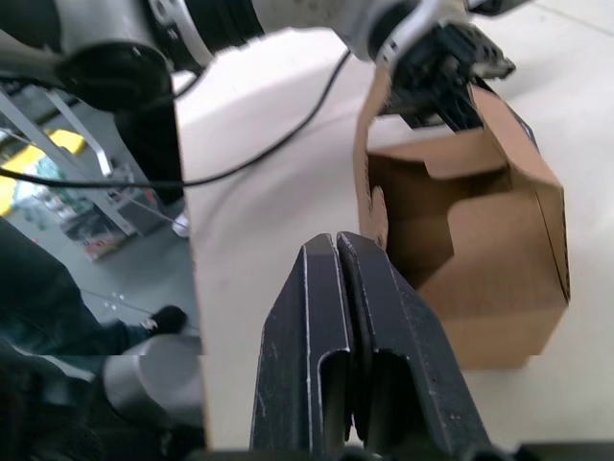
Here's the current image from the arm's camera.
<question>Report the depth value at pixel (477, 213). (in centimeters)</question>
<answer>Around 12.9 cm.</answer>
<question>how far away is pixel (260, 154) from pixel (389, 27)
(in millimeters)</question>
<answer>151 mm</answer>
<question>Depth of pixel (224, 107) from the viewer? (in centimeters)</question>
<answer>Pixel (224, 107) sits about 40.0 cm away.</answer>
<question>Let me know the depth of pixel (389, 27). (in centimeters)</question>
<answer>Maybe 22.1 cm.</answer>
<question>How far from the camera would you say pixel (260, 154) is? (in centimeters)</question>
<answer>That's 32.9 cm.</answer>
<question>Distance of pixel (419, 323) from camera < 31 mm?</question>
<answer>No.</answer>
